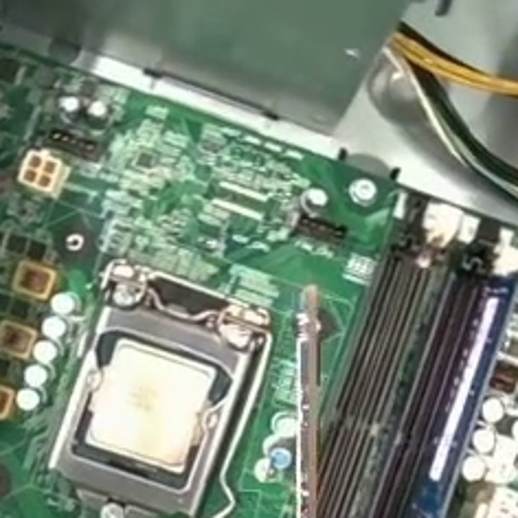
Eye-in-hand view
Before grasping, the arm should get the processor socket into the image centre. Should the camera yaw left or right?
left
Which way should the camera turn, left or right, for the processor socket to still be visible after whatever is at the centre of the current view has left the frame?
left
